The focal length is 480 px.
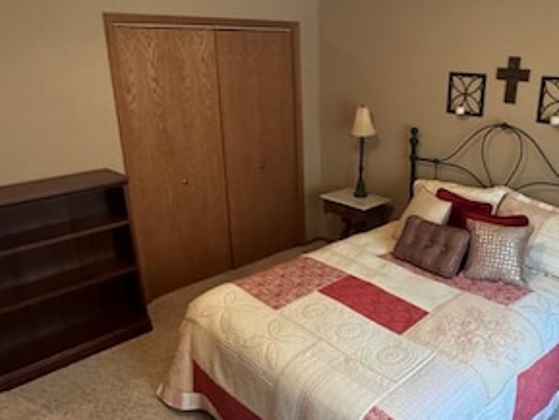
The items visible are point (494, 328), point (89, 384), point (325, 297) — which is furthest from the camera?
point (89, 384)

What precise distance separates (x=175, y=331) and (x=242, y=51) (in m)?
2.09

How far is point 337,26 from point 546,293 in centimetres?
267

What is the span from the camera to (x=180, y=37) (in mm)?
3455

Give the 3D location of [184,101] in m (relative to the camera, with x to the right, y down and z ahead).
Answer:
(-0.61, -0.77, 3.57)

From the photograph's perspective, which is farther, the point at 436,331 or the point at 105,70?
the point at 105,70

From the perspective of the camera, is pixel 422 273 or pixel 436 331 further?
pixel 422 273

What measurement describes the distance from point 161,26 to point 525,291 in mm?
2791

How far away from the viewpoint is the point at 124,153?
3405 mm

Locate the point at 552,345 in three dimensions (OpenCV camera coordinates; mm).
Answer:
(1270, 625, 2042)

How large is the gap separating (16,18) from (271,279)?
6.42 feet

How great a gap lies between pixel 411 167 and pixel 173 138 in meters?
1.75

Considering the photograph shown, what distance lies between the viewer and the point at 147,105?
3.43 m

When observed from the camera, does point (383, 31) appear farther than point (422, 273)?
Yes

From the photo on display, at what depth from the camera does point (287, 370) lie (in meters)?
1.92

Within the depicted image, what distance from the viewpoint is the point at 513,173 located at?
2.98 meters

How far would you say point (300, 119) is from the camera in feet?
13.8

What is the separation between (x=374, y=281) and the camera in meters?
2.50

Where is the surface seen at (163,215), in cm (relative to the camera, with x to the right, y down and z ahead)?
(-78, 4, 369)

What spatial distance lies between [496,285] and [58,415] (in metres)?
2.32

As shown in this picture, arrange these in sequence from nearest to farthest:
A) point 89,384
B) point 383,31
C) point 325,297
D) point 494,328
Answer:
point 494,328
point 325,297
point 89,384
point 383,31

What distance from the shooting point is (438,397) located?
167 cm

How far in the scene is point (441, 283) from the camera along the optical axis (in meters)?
2.43
